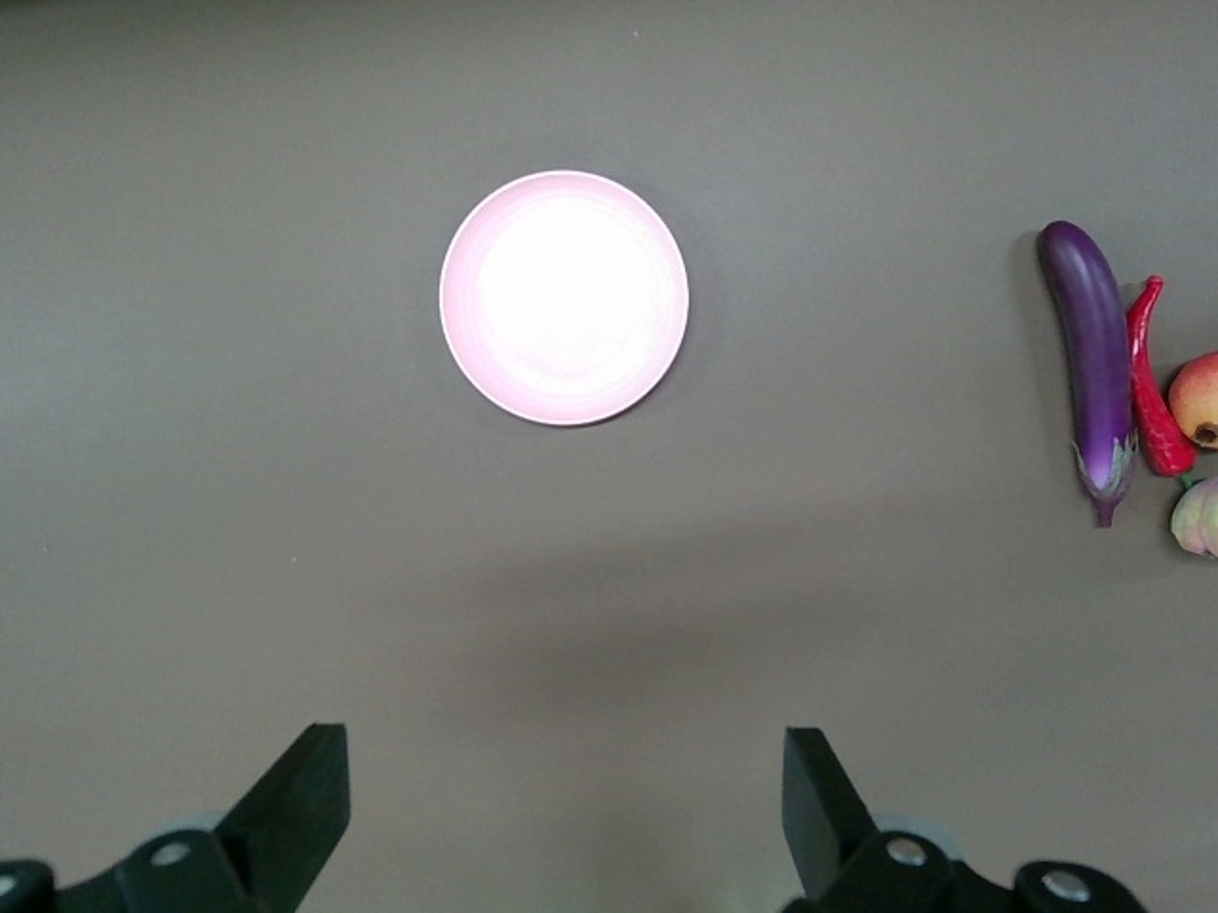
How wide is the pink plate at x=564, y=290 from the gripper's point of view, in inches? 8in
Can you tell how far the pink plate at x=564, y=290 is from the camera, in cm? 60cm
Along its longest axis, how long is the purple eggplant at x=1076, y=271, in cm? 22cm
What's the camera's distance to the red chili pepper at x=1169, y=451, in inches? 23in
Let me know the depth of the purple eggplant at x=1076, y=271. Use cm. 55cm
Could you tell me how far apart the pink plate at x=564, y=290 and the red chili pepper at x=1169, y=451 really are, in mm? 495mm
